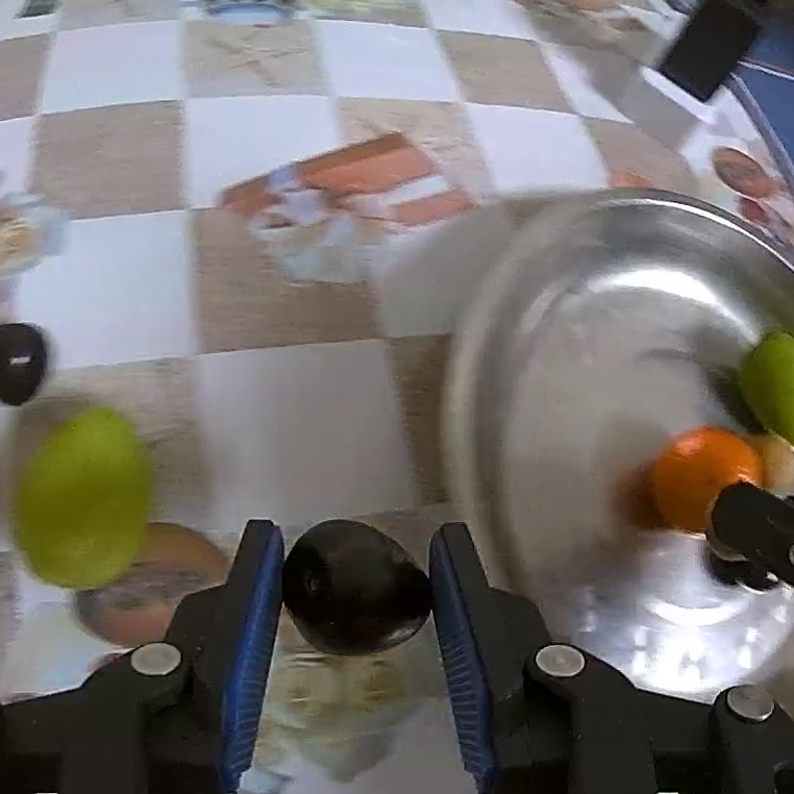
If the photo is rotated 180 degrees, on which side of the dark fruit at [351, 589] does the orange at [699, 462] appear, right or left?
Left.
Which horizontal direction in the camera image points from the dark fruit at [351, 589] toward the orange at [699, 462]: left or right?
Right.
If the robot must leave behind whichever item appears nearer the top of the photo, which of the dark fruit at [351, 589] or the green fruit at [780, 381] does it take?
The dark fruit.
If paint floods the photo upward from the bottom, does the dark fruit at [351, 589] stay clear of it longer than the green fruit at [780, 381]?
No.
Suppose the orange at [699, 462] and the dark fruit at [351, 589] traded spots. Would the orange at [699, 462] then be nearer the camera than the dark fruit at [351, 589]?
Yes.
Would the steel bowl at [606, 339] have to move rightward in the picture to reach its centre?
No.
